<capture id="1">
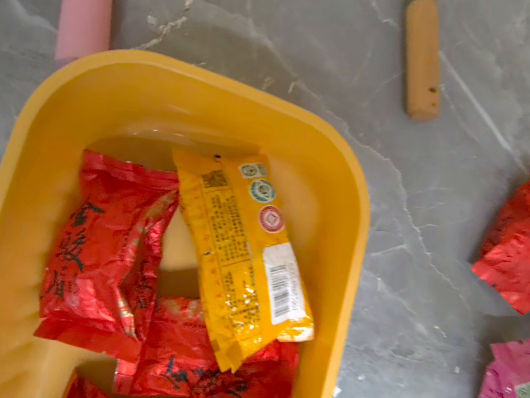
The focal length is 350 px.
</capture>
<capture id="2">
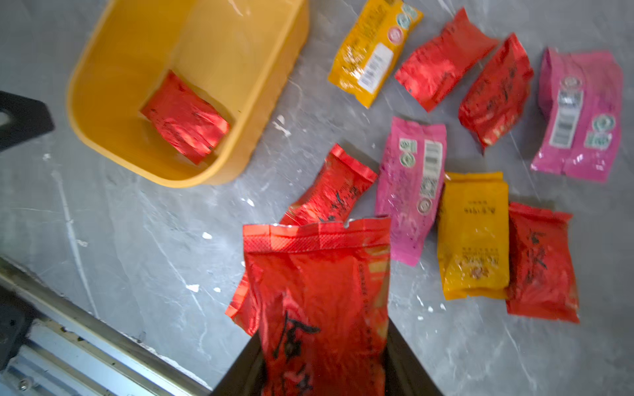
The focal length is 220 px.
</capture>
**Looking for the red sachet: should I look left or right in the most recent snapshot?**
right

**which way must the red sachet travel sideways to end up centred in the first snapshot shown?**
left

